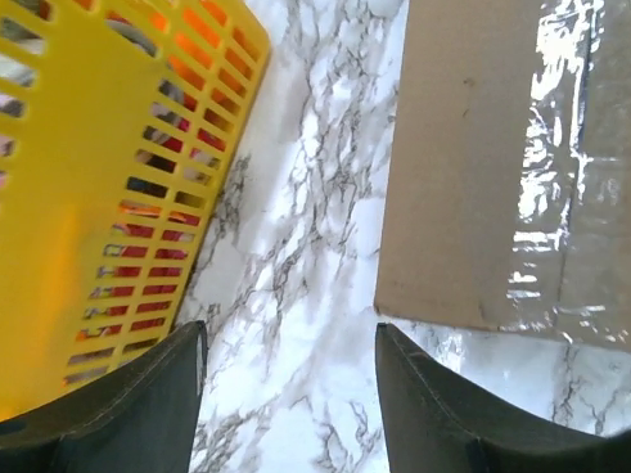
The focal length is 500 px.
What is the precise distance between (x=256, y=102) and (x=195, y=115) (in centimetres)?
7.6

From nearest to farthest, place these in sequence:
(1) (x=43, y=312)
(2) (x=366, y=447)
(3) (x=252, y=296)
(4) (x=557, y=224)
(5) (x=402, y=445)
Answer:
(5) (x=402, y=445), (4) (x=557, y=224), (1) (x=43, y=312), (2) (x=366, y=447), (3) (x=252, y=296)

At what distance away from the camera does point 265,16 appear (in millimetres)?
415

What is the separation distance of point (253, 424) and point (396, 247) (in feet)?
0.714

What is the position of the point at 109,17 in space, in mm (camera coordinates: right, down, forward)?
(-107, -114, 268)

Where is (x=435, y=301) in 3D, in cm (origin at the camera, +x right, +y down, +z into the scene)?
(5.4, 3.0, 22.7)

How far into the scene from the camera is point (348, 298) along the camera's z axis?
0.357m

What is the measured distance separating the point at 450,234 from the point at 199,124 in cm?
20.3

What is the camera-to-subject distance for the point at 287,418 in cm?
36.8

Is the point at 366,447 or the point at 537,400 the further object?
the point at 366,447

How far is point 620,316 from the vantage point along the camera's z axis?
0.640 ft

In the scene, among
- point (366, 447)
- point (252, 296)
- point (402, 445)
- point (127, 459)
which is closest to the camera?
point (127, 459)

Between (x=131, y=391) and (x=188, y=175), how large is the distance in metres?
0.294

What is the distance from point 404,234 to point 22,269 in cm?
19.9

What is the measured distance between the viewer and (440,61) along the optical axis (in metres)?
0.239

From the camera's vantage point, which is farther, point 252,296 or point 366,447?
point 252,296

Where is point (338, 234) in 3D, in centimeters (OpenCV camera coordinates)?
(1.7, -0.1, 36.6)

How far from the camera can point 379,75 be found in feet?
1.199

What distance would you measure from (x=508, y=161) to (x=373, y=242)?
0.476 ft

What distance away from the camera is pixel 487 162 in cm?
22.4

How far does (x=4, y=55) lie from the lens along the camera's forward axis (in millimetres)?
218

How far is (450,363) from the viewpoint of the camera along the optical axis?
0.322m

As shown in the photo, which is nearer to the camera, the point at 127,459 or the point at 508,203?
the point at 127,459
